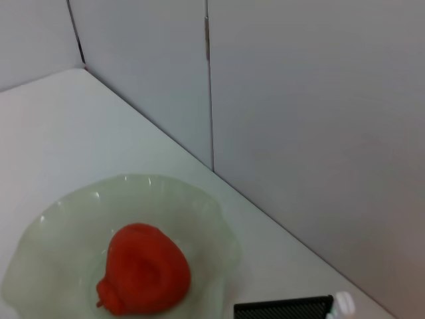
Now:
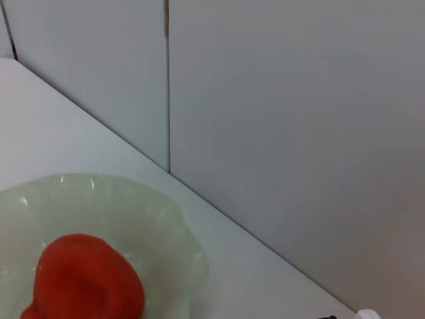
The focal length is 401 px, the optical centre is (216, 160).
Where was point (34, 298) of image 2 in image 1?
[106, 273]
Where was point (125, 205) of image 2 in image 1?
[175, 200]
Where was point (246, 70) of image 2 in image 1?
[272, 92]
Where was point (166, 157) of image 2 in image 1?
[210, 158]
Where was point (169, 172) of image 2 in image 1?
[212, 170]
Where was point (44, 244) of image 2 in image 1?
[113, 231]
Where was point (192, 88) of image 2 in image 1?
[230, 103]
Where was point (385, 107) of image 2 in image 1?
[381, 130]
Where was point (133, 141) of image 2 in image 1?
[183, 143]
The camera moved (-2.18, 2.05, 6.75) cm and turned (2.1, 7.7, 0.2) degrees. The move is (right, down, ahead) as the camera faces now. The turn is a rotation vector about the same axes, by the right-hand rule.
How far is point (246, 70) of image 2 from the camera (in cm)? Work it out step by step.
Match in image 1: (272, 92)
Lens distortion: small
With the camera's turn undone = (272, 92) rotated by (-2.1, -7.7, -0.2) degrees = (217, 108)
Disparity in y = 108 − 70 = 38 px
Pixels from centre = 108 − 160 = -52 px
Depth = (focal length × move down − pixels from centre × move ahead) ÷ disparity = (401 × 2.05 − (-52) × 6.75) ÷ 38 = (822.05 − (-351)) ÷ 38 = 1173.05 ÷ 38 = 30.9 cm
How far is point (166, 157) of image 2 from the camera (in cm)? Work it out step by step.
Match in image 1: (210, 158)
Lens distortion: small
With the camera's turn undone = (210, 158) rotated by (-2.1, -7.7, -0.2) degrees = (156, 173)
Disparity in y = 173 − 157 = 16 px
Pixels from centre = 173 − 160 = 13 px
Depth = (focal length × move down − pixels from centre × move ahead) ÷ disparity = (401 × 2.05 − 13 × 6.75) ÷ 16 = (822.05 − 87.75) ÷ 16 = 734.3 ÷ 16 = 45.9 cm
